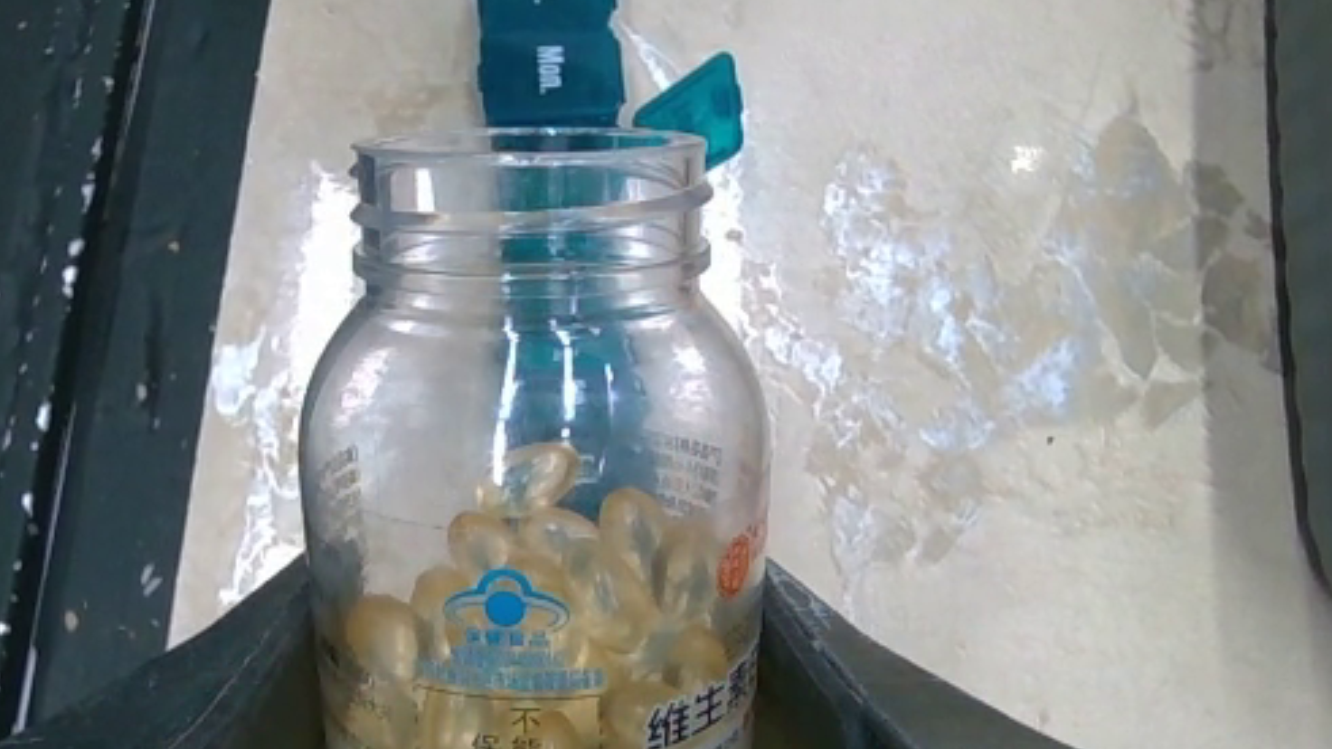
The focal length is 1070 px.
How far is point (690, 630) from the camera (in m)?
0.104
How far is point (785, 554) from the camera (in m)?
0.293
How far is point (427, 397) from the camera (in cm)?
9.9
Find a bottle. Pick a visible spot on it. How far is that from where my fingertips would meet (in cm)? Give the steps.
Where the fingertips would meet: pixel (543, 573), depth ≈ 14.9 cm
Bottle: pixel (535, 413), depth ≈ 9.7 cm
Forward = object depth - fingertip depth = 9.7 - 14.9 = -5.2 cm
Right of the fingertips ≈ 0.0 cm
Down from the fingertips ≈ -2.1 cm
Total distance = √(forward² + right² + down²) = √((-5.2)² + 0.0² + (-2.1)²) = 5.6 cm
